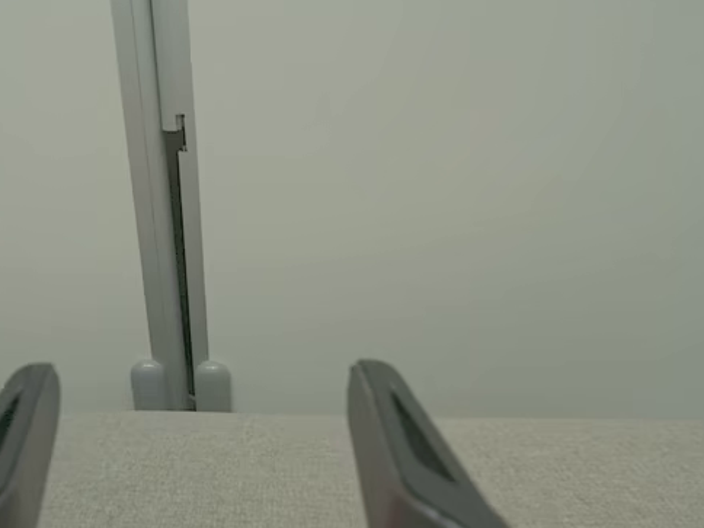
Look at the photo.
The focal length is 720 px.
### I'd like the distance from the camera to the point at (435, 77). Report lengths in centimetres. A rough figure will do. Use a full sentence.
Along the camera's viewing axis, the point at (435, 77) is 67 centimetres out.

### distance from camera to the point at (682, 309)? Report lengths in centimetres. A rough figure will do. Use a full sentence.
The point at (682, 309) has a depth from the camera of 76 centimetres.

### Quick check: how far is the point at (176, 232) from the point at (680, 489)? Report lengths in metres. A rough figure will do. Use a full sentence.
The real-world distance between the point at (176, 232) and the point at (680, 489) is approximately 0.50 metres.

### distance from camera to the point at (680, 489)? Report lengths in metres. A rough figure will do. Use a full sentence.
Measured from the camera, the point at (680, 489) is 0.39 metres away.

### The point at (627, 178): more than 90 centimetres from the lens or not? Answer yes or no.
No.

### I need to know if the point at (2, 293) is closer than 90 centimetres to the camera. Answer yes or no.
Yes.

